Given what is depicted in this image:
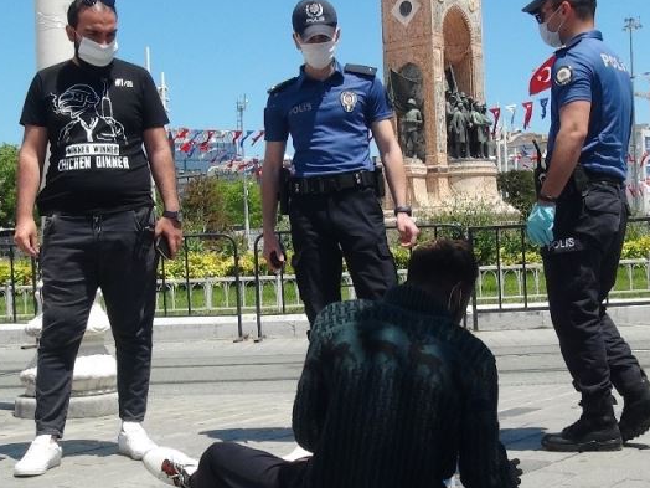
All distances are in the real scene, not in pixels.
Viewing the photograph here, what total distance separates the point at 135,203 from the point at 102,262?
31cm

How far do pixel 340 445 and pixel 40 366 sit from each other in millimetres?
2162

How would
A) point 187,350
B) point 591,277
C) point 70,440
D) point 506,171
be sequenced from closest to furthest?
1. point 591,277
2. point 70,440
3. point 187,350
4. point 506,171

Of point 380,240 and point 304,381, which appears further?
point 380,240

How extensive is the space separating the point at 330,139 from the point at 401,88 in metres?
25.1

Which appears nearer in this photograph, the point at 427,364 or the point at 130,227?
the point at 427,364

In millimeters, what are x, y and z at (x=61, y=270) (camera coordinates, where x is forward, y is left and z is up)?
(4605, 1161, -115)

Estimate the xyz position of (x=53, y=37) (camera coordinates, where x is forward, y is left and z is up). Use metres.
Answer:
(6.28, 1.62, 1.23)

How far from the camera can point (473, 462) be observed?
9.51 feet

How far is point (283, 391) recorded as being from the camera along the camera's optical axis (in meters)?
7.48

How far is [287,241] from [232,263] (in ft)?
7.72

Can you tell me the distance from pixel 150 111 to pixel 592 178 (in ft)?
6.56

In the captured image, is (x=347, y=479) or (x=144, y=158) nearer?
(x=347, y=479)

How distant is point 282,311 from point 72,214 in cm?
898

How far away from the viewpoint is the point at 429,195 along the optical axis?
29.8m

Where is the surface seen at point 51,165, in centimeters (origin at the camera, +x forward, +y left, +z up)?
(470, 123, 35)

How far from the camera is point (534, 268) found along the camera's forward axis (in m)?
13.9

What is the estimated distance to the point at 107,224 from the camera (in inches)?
182

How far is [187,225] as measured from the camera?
134 feet

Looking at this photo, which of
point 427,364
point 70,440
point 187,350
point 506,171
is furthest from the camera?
point 506,171

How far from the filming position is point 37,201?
476cm

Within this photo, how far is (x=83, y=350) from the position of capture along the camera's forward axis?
20.9 feet
